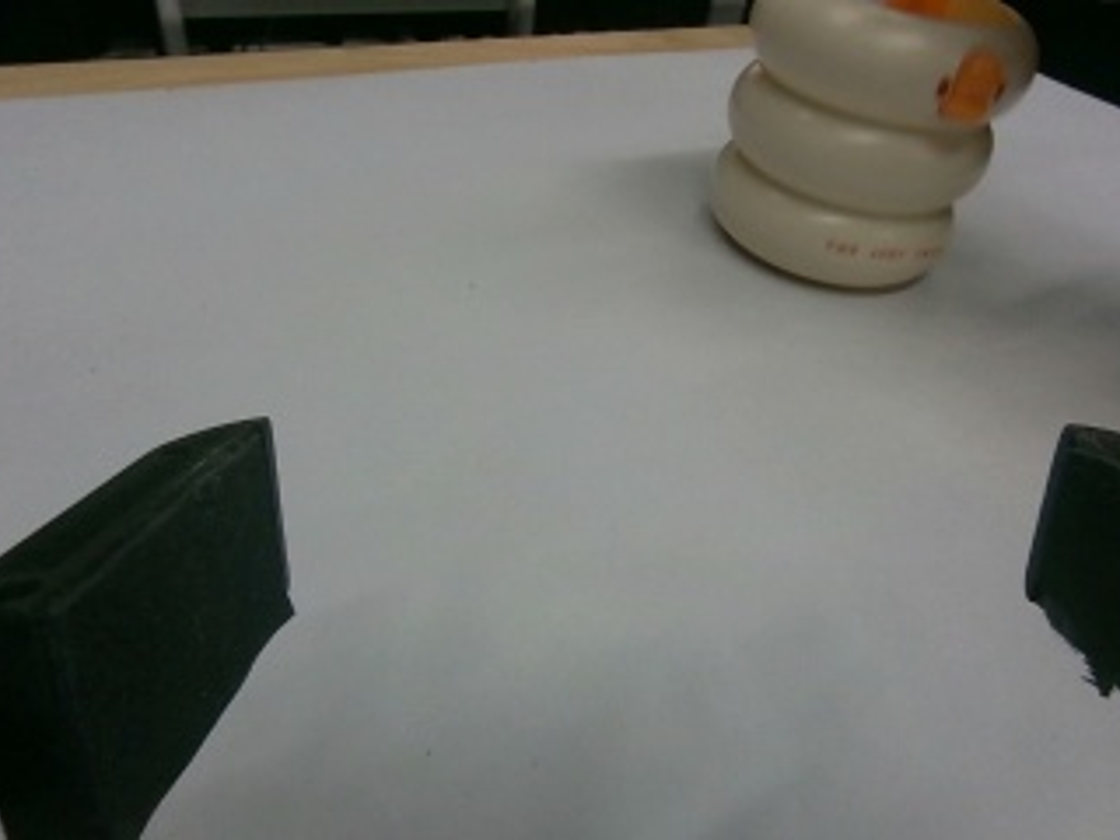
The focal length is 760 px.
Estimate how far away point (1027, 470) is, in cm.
24.2
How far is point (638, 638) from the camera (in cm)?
17.7
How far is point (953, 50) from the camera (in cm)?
24.2
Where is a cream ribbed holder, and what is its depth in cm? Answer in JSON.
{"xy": [876, 89], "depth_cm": 25.0}
